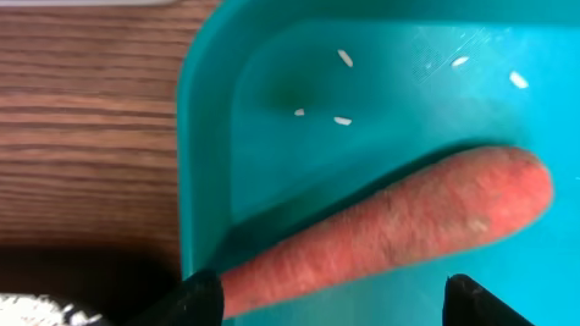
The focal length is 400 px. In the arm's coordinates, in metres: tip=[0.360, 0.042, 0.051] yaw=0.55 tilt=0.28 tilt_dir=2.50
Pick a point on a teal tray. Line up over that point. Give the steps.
Teal tray: at (206, 112)
Going straight down, the gripper lands at: (341, 242)
Error right in the picture ≈ -0.046 m
Error up in the picture ≈ 0.038 m
Picture right, in the arm's axes = (cos(yaw), sin(yaw)) = (cos(0.55), sin(0.55)) = (0.853, 0.523)
Picture up, in the arm's axes = (-sin(yaw), cos(yaw)) = (-0.523, 0.853)
Move = error right × picture right + error up × picture up = -0.046 × (0.853, 0.523) + 0.038 × (-0.523, 0.853) = (-0.059, 0.008) m
Target = tip + move = (0.360, 0.042) + (-0.059, 0.008) = (0.301, 0.050) m
Distance to move = √((-0.059)² + 0.008²) = 0.060 m
Lined up already (within 0.02 m)? 0.060 ≥ 0.02, so no
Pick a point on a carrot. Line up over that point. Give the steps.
Carrot: at (407, 228)
Going straight down, the gripper lands at: (341, 242)
Error right in the picture ≈ 0.020 m
Error up in the picture ≈ 0.006 m
Picture right, in the arm's axes = (cos(yaw), sin(yaw)) = (cos(0.55), sin(0.55)) = (0.853, 0.523)
Picture up, in the arm's axes = (-sin(yaw), cos(yaw)) = (-0.523, 0.853)
Move = error right × picture right + error up × picture up = 0.020 × (0.853, 0.523) + 0.006 × (-0.523, 0.853) = (0.014, 0.016) m
Target = tip + move = (0.360, 0.042) + (0.014, 0.016) = (0.374, 0.058) m
Distance to move = √(0.014² + 0.016²) = 0.021 m
Lined up already (within 0.02 m)? 0.021 ≥ 0.02, so no
